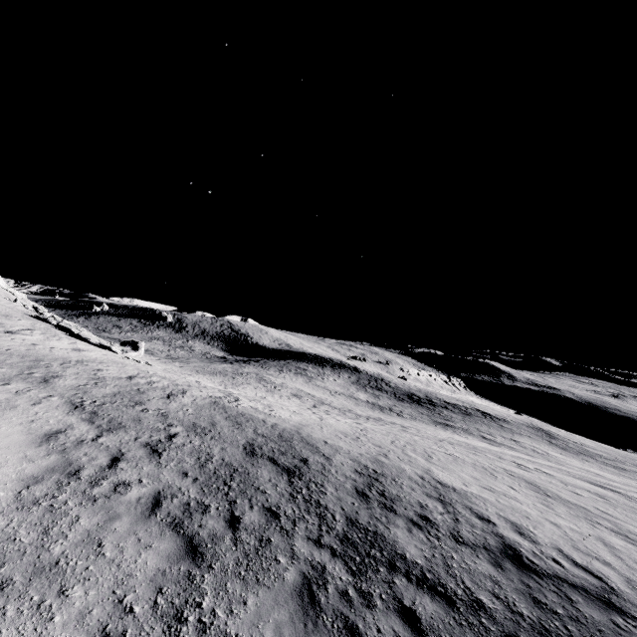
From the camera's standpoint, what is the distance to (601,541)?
9.87 metres

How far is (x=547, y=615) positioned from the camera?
21.5 feet

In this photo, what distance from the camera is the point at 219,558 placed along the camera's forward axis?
643cm

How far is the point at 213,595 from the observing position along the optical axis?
5637 millimetres

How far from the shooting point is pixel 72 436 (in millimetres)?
9430

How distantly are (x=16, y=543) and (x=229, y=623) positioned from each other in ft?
13.4

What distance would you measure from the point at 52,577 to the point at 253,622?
3.41 metres

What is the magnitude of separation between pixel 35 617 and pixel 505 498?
13.3 meters

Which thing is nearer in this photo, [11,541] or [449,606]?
[11,541]

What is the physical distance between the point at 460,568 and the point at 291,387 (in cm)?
3973

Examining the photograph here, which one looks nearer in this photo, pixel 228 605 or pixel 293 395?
pixel 228 605

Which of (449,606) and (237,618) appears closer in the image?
(237,618)

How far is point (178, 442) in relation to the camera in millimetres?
10609

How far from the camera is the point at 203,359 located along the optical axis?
228ft

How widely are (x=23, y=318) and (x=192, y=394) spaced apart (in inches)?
596

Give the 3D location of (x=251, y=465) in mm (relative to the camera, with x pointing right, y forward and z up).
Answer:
(-2149, 10188, -4696)

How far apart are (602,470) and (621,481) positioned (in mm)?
5416

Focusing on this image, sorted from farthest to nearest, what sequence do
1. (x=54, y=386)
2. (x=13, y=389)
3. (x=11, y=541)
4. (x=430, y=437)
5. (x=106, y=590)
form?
(x=430, y=437)
(x=54, y=386)
(x=13, y=389)
(x=11, y=541)
(x=106, y=590)

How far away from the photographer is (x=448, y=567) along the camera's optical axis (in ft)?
24.2

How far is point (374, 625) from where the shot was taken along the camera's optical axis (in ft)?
18.8

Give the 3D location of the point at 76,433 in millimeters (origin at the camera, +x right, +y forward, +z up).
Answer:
(-7336, 9641, -3480)

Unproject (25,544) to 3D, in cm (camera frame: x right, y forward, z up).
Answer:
(-526, 572, -407)

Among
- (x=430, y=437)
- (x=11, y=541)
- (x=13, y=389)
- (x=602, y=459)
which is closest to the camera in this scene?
(x=11, y=541)
